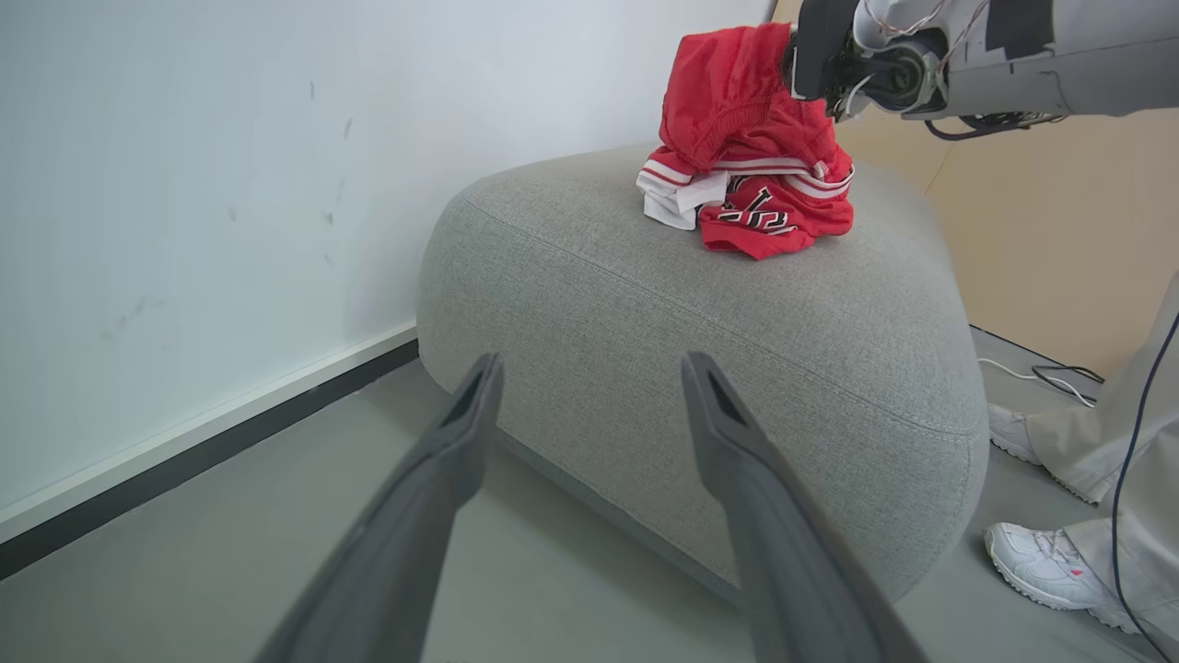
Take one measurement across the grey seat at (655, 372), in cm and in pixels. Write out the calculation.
Real size: about 52.7 cm
Edge pixels: (428, 372), (981, 372)
Size in the image = 981 - 428 = 553 px
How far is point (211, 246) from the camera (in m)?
0.390
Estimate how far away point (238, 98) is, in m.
0.356
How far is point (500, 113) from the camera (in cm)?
60.7
